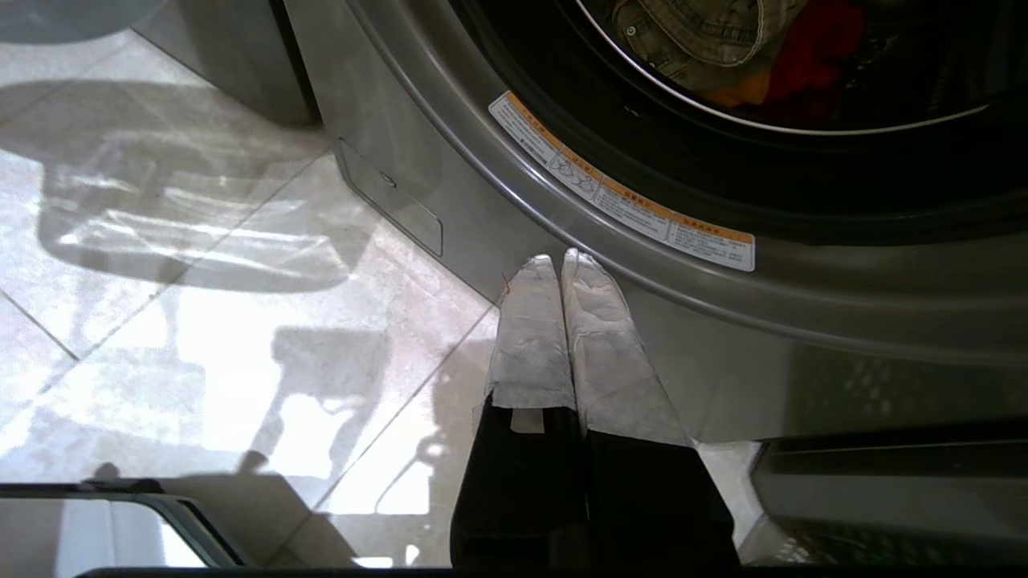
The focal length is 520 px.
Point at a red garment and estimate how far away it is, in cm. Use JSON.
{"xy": [818, 49], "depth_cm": 50.5}
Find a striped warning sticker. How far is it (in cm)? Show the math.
Location: (626, 193)
Endpoints: (490, 112), (754, 269)
Size in the image = √((754 - 490)² + (269 - 112)²) = 307 px
Real size ≈ 24.4 cm
Depth = focal length × real size / size in the image = 520 × 24.4 / 307 = 41.3 cm
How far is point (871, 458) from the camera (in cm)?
48.8
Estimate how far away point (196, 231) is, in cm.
70.1
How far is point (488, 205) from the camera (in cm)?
50.1
